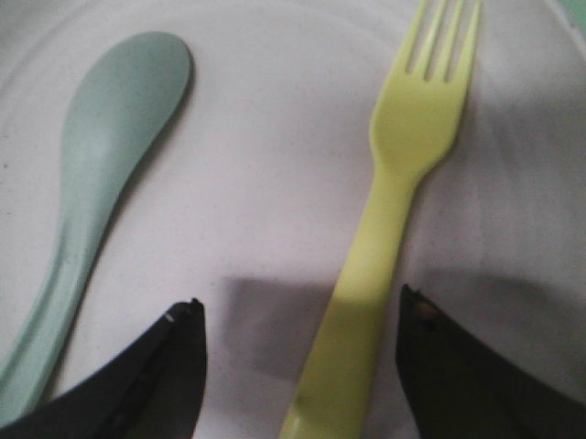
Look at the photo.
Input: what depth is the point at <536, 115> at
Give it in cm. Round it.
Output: 14 cm.
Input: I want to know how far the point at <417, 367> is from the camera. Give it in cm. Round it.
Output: 10 cm.
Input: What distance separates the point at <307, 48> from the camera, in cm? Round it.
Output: 16 cm.
